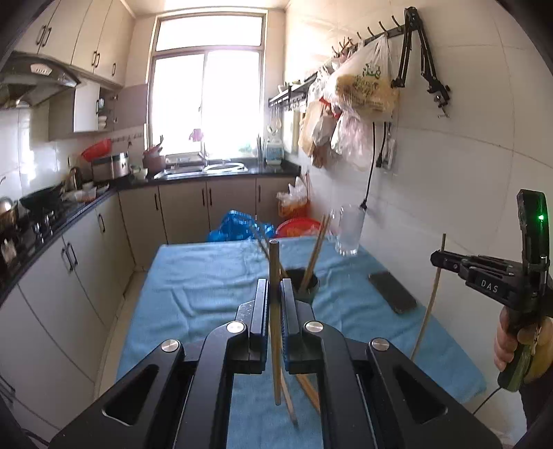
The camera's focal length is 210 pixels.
which one closer to camera, the surface at (x=314, y=148) or the surface at (x=217, y=301)? Tell me briefly. The surface at (x=217, y=301) is nearer.
Need depth of the surface at (x=112, y=233) from the camera. Roughly is fine. Tell me briefly. Somewhere near 1.2 m.
What's the difference between how far the surface at (x=293, y=64) is and how far the surface at (x=107, y=259) is from the camera? Roughly is fine. Tell me briefly. Roughly 0.3 m.
